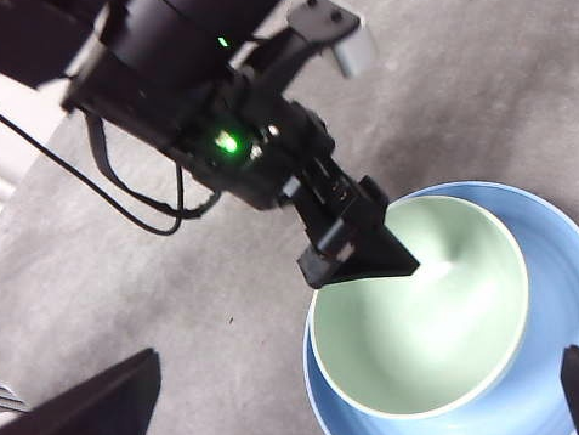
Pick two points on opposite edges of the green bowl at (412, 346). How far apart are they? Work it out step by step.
Real size: about 13.9 cm
Edges: (350, 403), (503, 224)
Size in pixels = sqrt((503 - 350)^2 + (403 - 224)^2) = 235 px
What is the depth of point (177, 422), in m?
0.433
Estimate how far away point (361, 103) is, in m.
0.501
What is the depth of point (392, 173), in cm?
44.5
